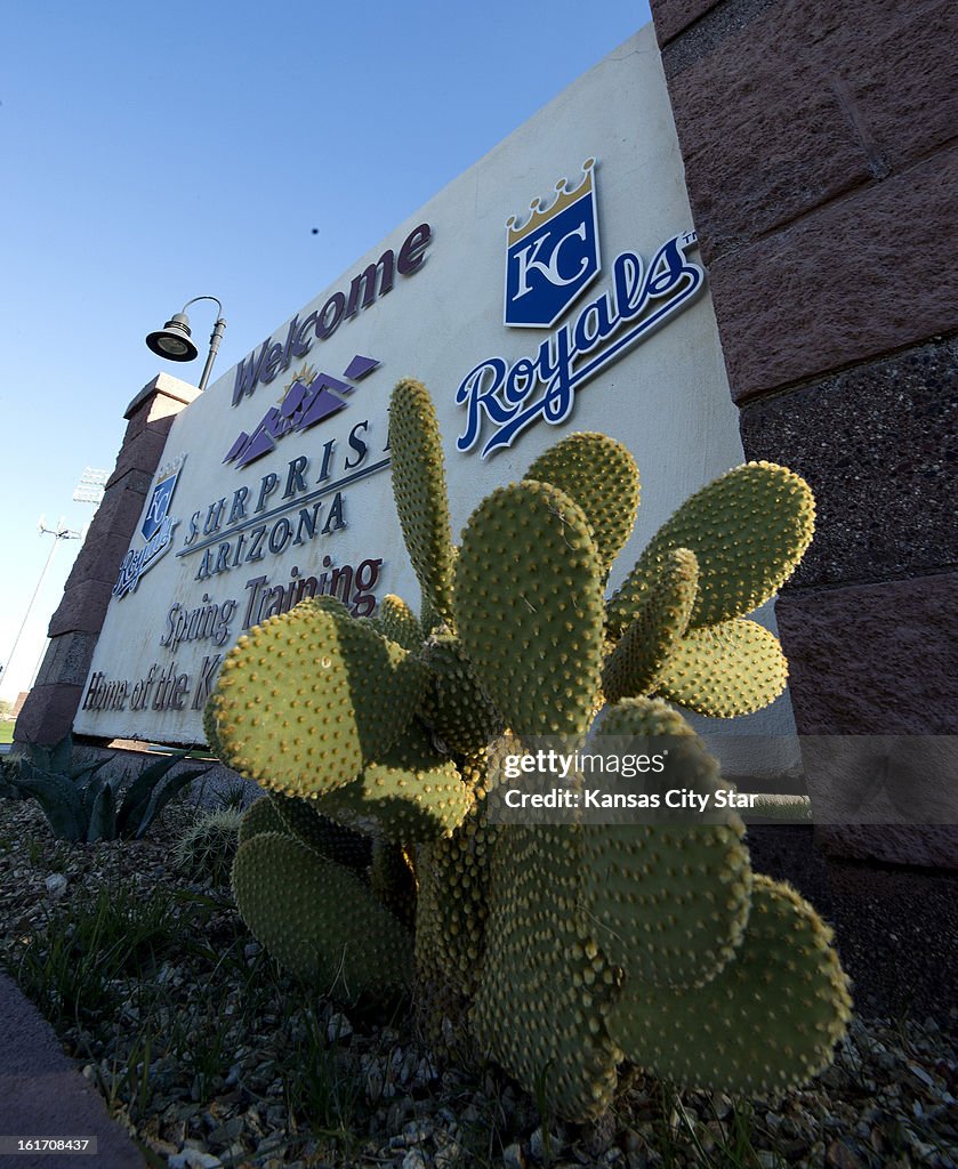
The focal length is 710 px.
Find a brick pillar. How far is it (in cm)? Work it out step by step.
Pixel: (98, 563)
Endpoints: (35, 741), (169, 377)
Size in pixels = √((169 - 35)² + (741 - 377)²) = 388 px
True size ≈ 222.3 cm
Depth = focal length · true size / size in pixels = 710 · 222.3 / 388 = 406.8 cm
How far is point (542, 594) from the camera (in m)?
1.054
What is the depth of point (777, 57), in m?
1.615
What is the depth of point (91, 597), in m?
3.967
